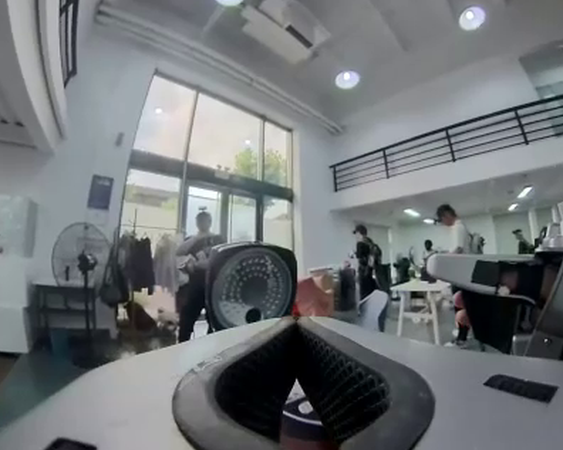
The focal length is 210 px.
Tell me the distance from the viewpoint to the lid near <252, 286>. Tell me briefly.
0.55 metres, roughly.
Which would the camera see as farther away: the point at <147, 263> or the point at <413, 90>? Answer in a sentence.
The point at <413, 90> is further.
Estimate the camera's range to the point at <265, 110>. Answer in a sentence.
The depth is 4.47 metres.
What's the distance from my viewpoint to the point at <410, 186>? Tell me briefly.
Estimated at 4.01 metres.
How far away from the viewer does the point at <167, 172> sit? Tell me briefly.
Looks like 3.24 metres.
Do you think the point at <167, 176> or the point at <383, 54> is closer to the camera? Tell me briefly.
Closer: the point at <167, 176>
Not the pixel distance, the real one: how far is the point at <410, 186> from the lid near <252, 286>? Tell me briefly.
About 4.52 metres, straight-line.
